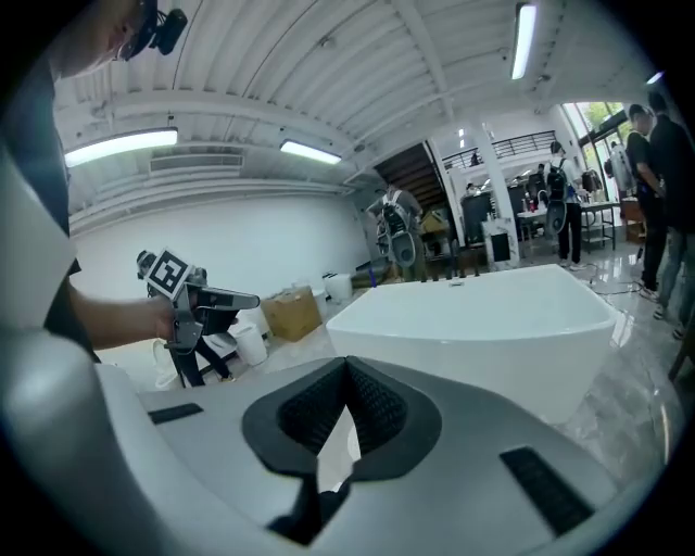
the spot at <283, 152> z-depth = 7 feet.
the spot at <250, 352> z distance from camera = 6 feet.
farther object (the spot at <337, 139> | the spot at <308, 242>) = The spot at <308, 242>.
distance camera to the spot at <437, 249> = 10 feet.
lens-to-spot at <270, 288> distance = 9 feet.
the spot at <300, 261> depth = 11 feet.
